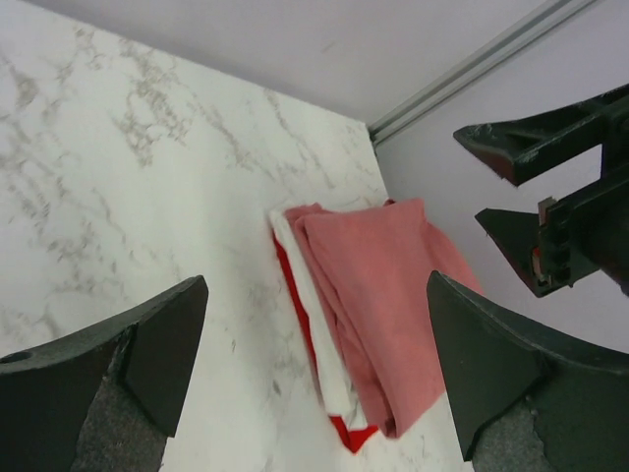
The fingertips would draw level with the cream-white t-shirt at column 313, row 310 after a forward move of ninety millimetres.
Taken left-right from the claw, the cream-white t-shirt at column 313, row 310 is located four millimetres to the left.
